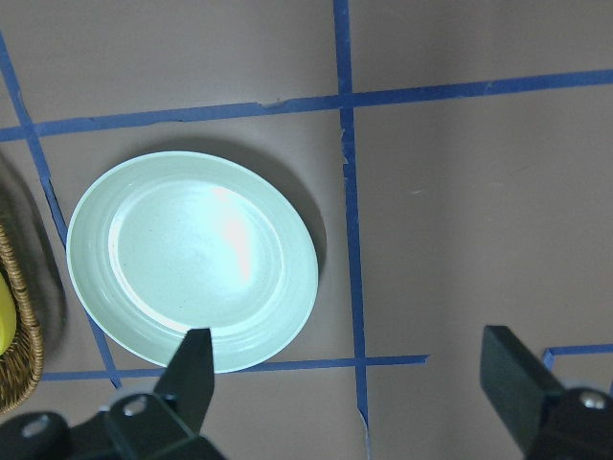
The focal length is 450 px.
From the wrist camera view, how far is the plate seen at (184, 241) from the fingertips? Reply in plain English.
The fingertips are 0.234 m from the plate seen at (184, 241).
